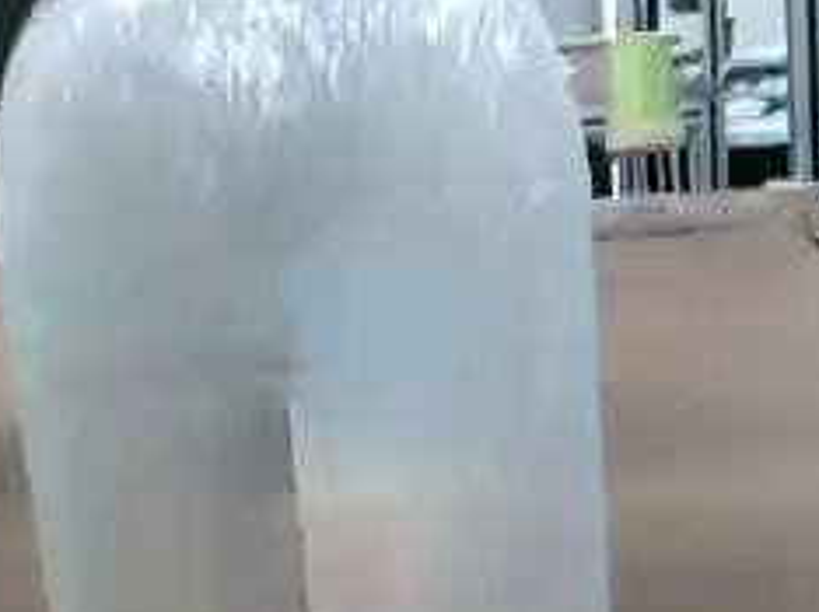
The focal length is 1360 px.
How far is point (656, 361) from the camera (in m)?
0.830
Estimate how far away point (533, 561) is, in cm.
18.7
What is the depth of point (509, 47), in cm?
17.7
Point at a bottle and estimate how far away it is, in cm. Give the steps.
Location: (313, 292)
Edges: (20, 405), (601, 377)
Size in the image = √((601 − 20)² + (405 − 377)²) = 582 px
Actual size ≈ 8.1 cm
Depth = focal length × actual size / size in the image = 1360 × 8.1 / 582 = 18.9 cm
